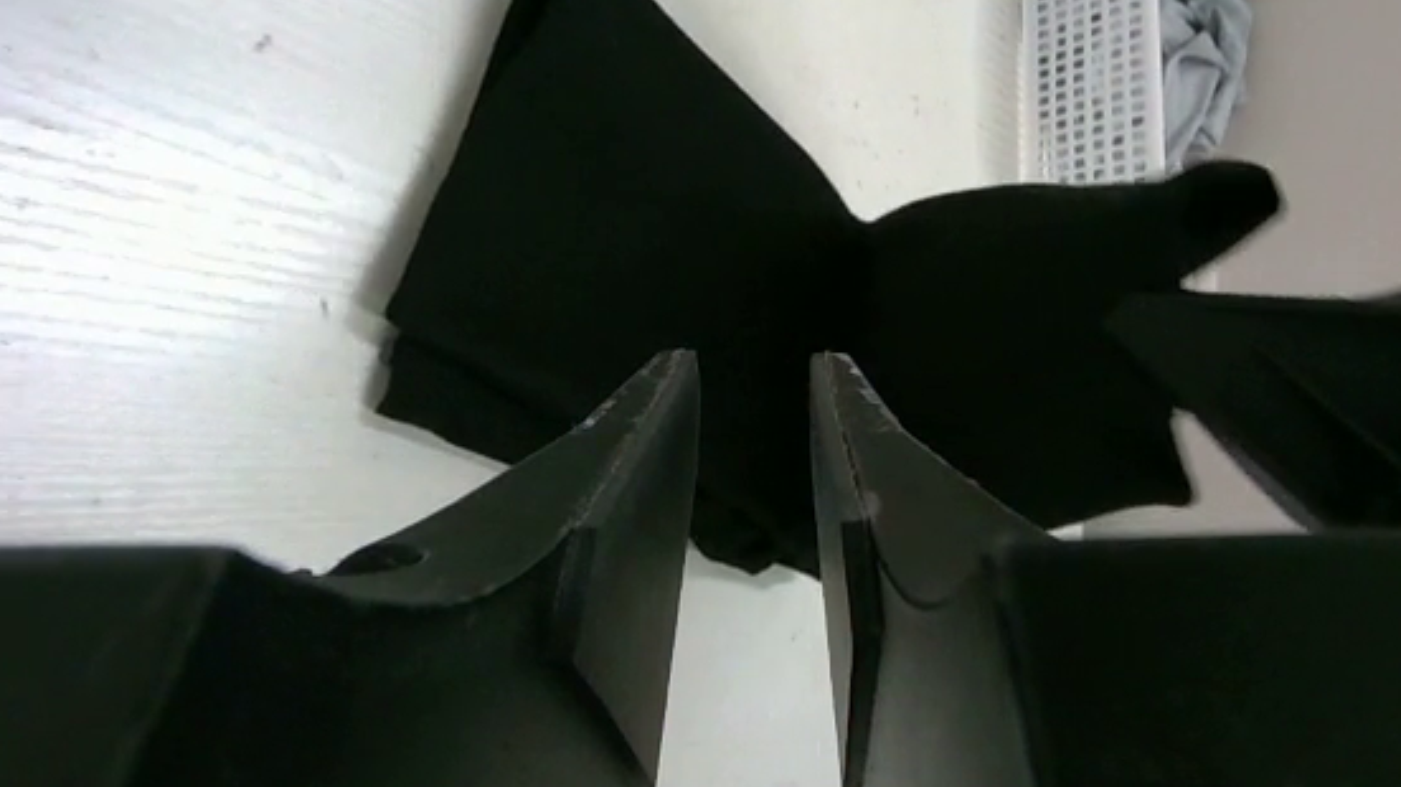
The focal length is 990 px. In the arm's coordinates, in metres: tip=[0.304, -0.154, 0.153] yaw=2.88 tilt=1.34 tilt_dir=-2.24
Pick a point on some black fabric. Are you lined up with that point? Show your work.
Black fabric: at (623, 214)
Spot straight below the gripper: (224, 411)
Error right in the picture ≈ 0.118 m
Error up in the picture ≈ 0.072 m
Picture right, in the arm's axes = (cos(yaw), sin(yaw)) = (cos(2.88), sin(2.88)) = (-0.966, 0.259)
Picture up, in the arm's axes = (-sin(yaw), cos(yaw)) = (-0.259, -0.966)
Move = error right × picture right + error up × picture up = 0.118 × (-0.966, 0.259) + 0.072 × (-0.259, -0.966) = (-0.133, -0.039) m
Goal = tip + move = (0.304, -0.154) + (-0.133, -0.039) = (0.171, -0.193) m
Distance to move = √((-0.133)² + (-0.039)²) = 0.139 m
Lined up (within 0.02 m)? 0.139 ≥ 0.02, so no
